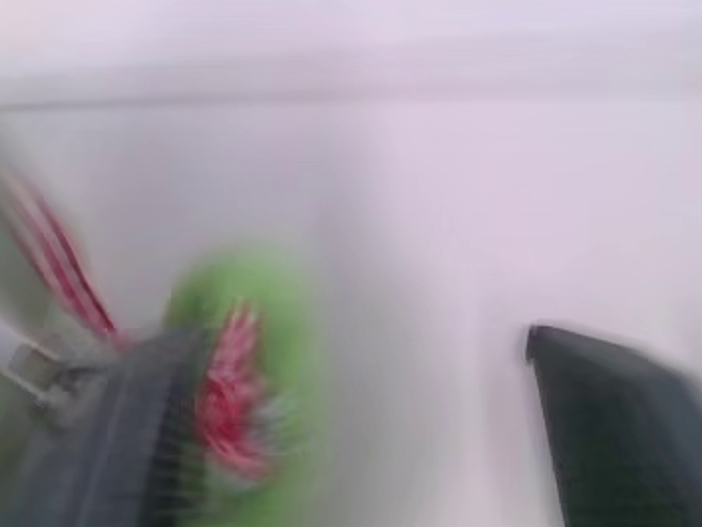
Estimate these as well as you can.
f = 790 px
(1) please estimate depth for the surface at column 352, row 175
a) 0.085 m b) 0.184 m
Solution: b)
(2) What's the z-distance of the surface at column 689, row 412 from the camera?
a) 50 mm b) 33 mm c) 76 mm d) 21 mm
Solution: c)
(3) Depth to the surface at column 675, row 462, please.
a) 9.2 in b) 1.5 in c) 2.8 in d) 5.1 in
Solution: c)
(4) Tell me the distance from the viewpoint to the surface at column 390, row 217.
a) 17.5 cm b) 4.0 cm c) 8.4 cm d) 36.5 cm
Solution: a)
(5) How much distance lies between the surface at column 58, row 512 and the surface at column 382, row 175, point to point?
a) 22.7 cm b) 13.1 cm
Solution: b)
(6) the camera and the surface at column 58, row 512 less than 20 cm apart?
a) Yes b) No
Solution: a)
